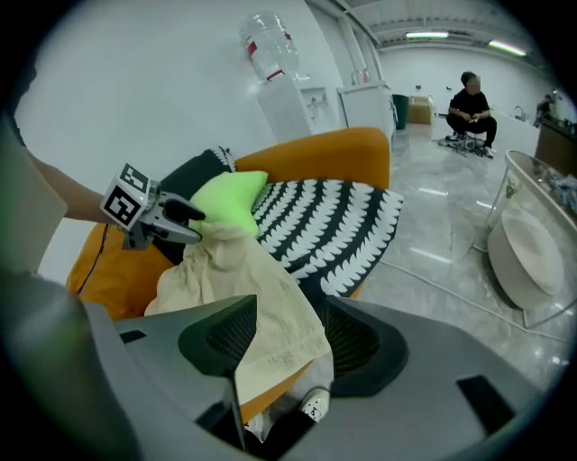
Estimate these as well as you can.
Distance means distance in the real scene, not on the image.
pixel (370, 296) to pixel (224, 282) dist ... 52.3 cm
pixel (392, 143) camera range ... 149.7 cm
pixel (181, 268) vs pixel (224, 282) farther ... pixel (181, 268)
camera depth of pixel (361, 218) ... 26.5 cm
farther item, pixel (384, 195) vs pixel (370, 296) ... pixel (370, 296)
pixel (280, 310) distance from viewpoint ... 18.0 cm
